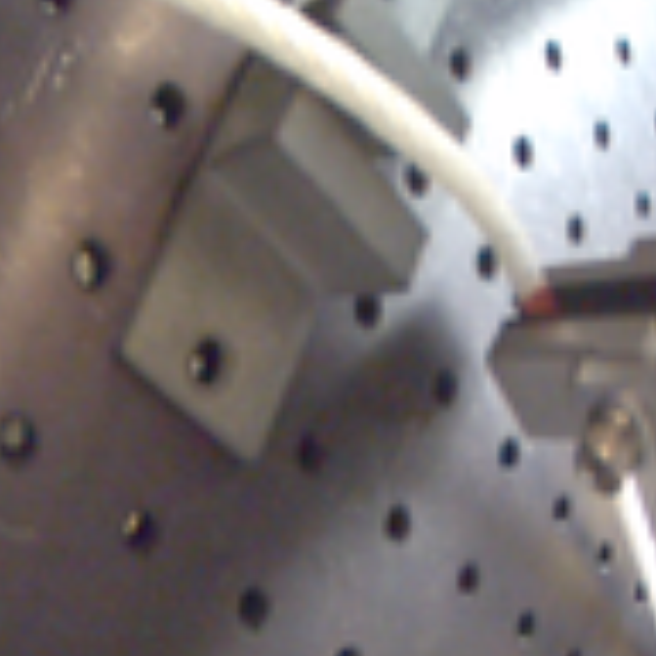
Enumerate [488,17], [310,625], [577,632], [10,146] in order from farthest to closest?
[577,632], [488,17], [310,625], [10,146]

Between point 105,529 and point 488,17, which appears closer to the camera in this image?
point 105,529

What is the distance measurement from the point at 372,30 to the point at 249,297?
41 mm

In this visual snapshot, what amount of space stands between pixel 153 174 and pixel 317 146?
1.26 inches

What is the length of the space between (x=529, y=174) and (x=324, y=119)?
84 millimetres

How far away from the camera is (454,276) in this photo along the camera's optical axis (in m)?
0.157

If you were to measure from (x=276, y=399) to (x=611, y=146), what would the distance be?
0.120m

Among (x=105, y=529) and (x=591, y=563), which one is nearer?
(x=105, y=529)

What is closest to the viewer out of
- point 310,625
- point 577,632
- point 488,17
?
point 310,625

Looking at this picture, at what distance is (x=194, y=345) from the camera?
0.395 ft

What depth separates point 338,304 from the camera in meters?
0.140

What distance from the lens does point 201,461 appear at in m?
0.125

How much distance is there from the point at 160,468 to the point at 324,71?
0.058m

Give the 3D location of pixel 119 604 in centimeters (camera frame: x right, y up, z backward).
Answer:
(-3.6, -3.5, -11.6)

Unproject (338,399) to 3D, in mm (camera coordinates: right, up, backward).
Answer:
(2, -11, -140)

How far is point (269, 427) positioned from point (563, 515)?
95 mm

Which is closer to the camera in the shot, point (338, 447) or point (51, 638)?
point (51, 638)

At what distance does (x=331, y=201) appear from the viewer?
0.348ft

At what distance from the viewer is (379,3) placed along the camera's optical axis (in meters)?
0.110

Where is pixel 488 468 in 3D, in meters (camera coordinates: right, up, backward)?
(0.037, -0.025, -0.163)

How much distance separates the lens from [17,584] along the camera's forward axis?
0.106 meters

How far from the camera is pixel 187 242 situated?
0.391ft

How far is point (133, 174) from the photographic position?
0.117 meters
